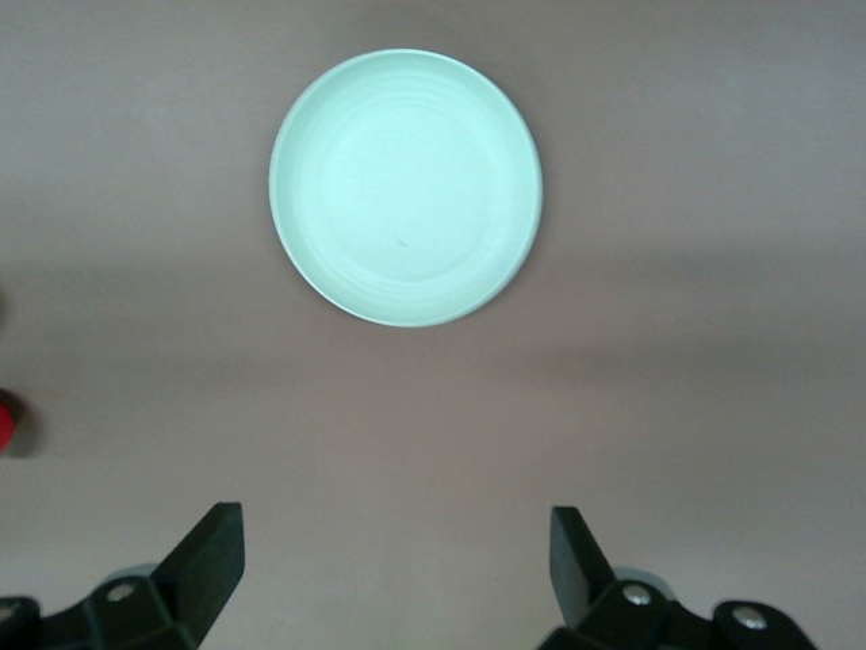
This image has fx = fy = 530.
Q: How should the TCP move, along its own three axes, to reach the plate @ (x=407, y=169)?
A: Left by 11 mm, up by 161 mm and forward by 308 mm.
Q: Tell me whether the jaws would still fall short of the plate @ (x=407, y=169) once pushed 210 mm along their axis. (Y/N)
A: Y.
